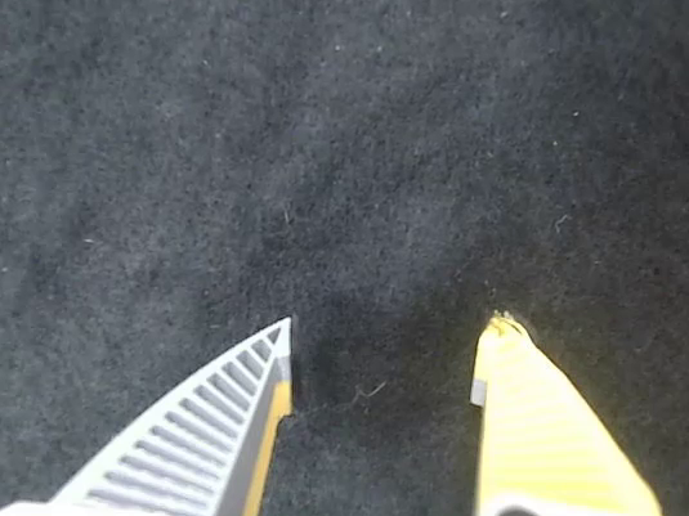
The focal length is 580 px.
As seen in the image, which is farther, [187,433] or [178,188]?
[178,188]

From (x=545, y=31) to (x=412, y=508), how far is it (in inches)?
4.37

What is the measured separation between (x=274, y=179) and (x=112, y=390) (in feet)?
0.204

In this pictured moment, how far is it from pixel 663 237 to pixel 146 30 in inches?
4.78

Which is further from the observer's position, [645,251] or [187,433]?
[645,251]

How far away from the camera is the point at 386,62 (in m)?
0.126

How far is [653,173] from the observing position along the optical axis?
0.423 ft

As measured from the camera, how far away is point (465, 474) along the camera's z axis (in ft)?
0.454

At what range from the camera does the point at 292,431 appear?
137 millimetres

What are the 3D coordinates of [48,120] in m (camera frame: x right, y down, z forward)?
(-0.065, -0.030, 0.127)

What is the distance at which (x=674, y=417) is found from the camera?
0.137 metres

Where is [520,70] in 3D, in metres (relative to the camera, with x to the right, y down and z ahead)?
(0.037, -0.040, 0.126)

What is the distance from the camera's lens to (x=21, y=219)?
130mm

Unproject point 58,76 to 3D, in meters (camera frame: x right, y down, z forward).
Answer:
(-0.062, -0.040, 0.126)

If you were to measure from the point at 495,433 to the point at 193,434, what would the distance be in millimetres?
50

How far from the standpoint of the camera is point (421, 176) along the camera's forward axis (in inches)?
5.07

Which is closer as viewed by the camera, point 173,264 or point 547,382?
point 547,382

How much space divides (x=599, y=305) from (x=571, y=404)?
0.037 metres

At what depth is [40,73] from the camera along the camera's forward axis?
12.6 centimetres

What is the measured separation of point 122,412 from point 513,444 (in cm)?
8.8

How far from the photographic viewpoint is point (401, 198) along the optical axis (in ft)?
0.425
